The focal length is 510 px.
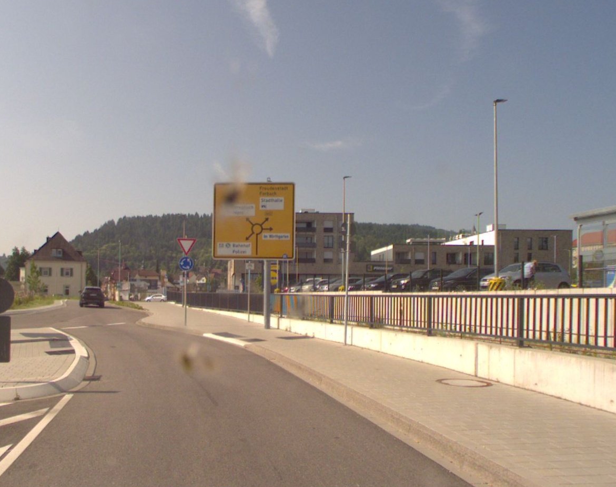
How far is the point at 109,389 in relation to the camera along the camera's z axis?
24.2 ft

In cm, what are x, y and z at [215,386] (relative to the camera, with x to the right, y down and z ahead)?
(-151, 226, 791)

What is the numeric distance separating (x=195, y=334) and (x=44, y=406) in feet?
37.6

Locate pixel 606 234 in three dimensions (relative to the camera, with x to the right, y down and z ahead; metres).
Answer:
(9.87, -0.16, 20.39)

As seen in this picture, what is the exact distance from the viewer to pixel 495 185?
2406 centimetres

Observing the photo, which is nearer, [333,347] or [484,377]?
[484,377]

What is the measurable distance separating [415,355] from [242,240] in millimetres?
10105

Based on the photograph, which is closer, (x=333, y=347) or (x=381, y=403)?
(x=381, y=403)

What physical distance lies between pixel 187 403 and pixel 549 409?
172 inches

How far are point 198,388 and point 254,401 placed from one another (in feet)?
4.36

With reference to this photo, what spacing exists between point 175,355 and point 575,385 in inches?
304

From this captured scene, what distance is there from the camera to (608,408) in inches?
261

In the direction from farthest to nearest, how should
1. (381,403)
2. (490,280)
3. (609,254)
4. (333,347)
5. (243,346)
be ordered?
1. (490,280)
2. (609,254)
3. (243,346)
4. (333,347)
5. (381,403)

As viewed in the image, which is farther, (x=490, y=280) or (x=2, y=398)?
(x=490, y=280)

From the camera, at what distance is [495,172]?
24.3 metres

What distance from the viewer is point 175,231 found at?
20650 mm

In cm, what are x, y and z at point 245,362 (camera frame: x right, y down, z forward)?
(-135, 246, 1048)

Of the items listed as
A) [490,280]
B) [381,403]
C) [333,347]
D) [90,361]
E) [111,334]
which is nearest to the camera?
[381,403]

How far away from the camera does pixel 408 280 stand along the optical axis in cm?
3146

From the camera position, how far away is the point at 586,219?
781 inches

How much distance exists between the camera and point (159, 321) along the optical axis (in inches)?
903

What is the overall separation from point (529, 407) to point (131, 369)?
6.67 m

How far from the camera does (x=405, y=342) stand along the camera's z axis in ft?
36.5
